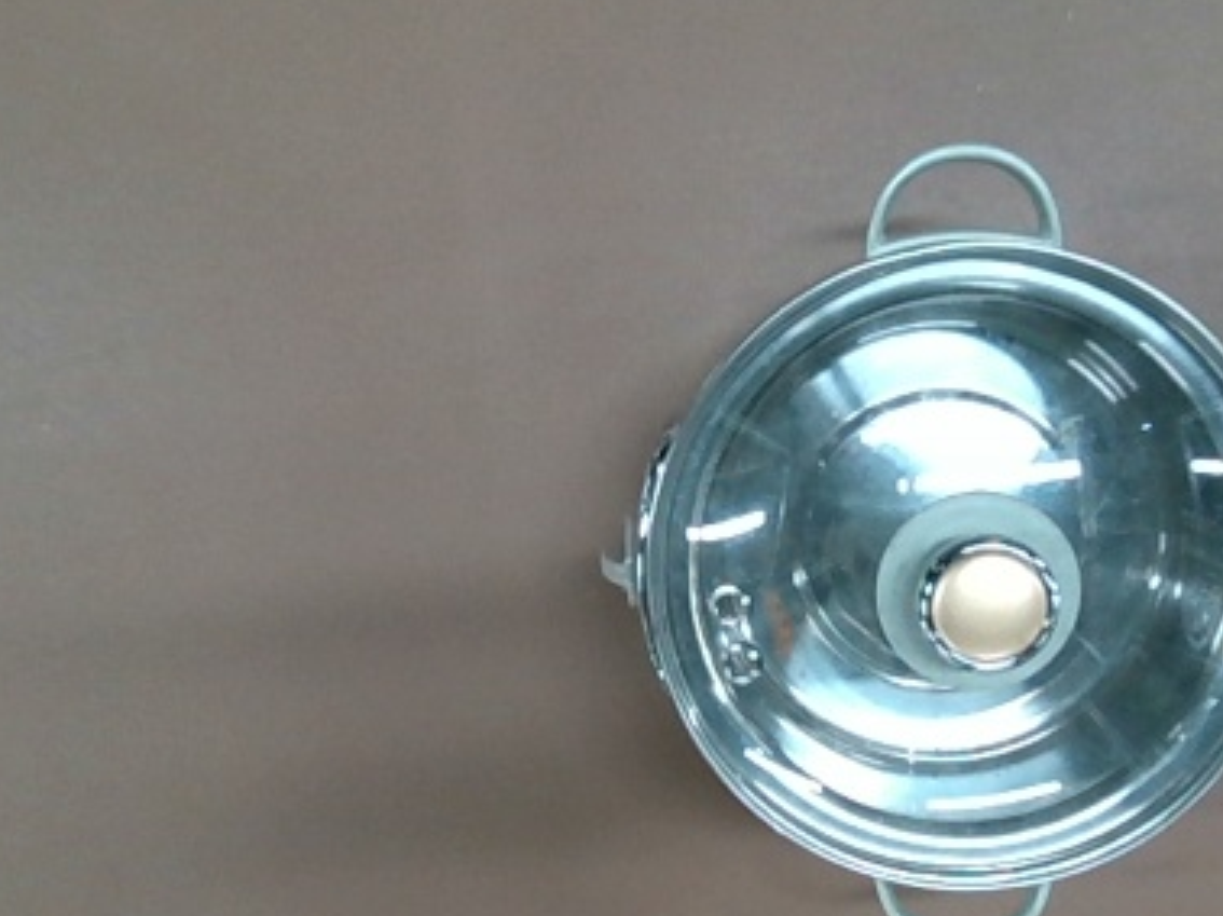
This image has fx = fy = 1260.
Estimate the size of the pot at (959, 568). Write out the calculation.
Physical size ≈ 24.3 cm
Edge pixels: (750, 808), (1200, 321)
Size in the image = √((1200 − 750)² + (808 − 321)²) = 663 px
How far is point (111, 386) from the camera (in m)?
0.596
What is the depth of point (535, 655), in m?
0.607
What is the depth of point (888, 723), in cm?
52.8
